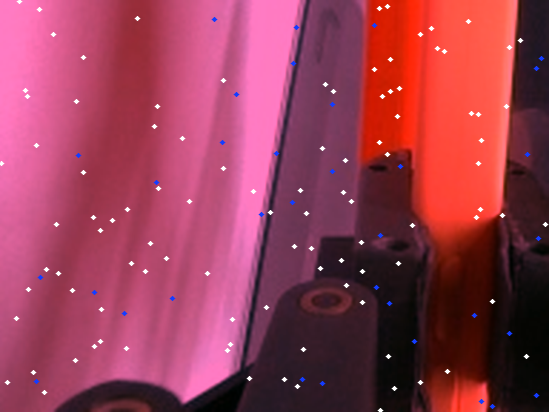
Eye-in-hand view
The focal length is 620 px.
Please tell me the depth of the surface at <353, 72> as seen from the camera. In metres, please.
The camera sees the surface at <353, 72> at a depth of 0.253m.
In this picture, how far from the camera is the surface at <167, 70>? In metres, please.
The camera sees the surface at <167, 70> at a depth of 0.142m.
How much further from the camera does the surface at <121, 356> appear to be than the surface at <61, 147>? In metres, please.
The depth offset of the surface at <121, 356> relative to the surface at <61, 147> is 0.024m.
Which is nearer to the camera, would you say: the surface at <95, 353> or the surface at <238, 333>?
Between the surface at <95, 353> and the surface at <238, 333>, the one closer to the camera is the surface at <95, 353>.
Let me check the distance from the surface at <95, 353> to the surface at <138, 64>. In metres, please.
A string stretched from the surface at <95, 353> to the surface at <138, 64> would measure 0.058m.
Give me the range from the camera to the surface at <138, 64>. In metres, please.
The depth of the surface at <138, 64> is 0.133m.
